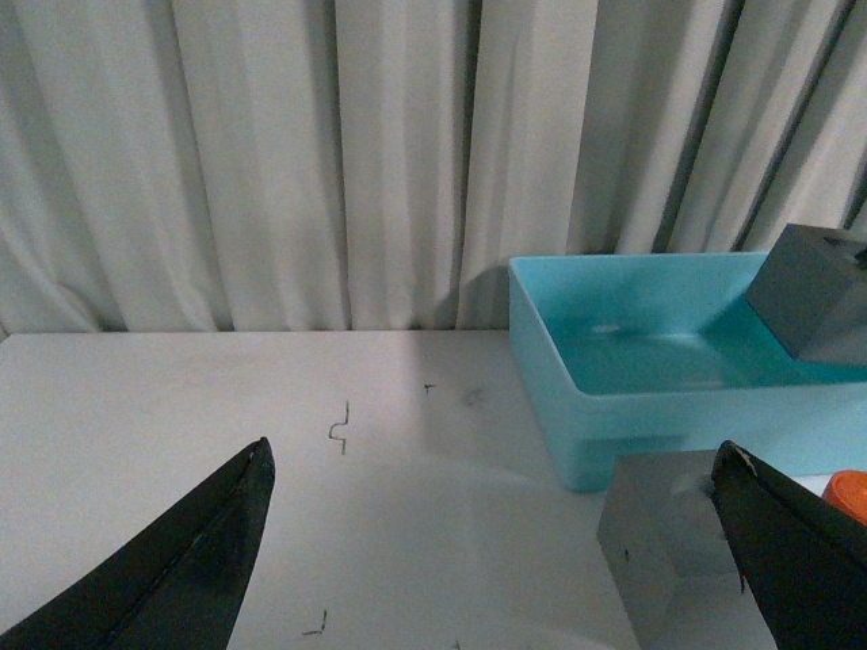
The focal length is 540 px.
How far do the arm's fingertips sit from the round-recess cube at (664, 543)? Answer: 0.241 m
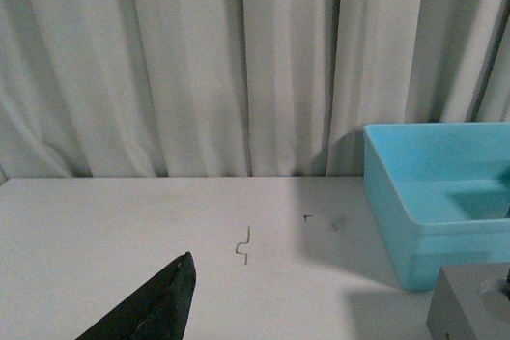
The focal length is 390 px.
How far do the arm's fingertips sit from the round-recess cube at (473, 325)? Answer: 0.243 m
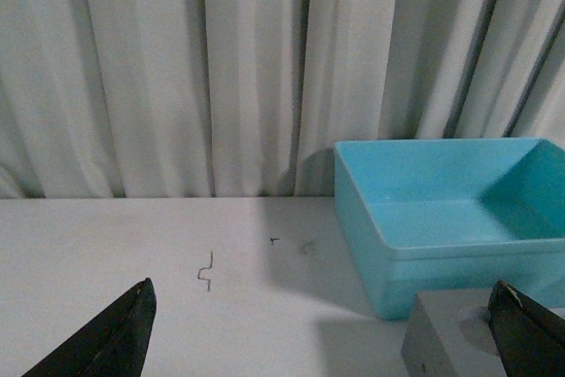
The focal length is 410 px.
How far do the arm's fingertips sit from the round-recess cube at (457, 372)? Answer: 0.238 m
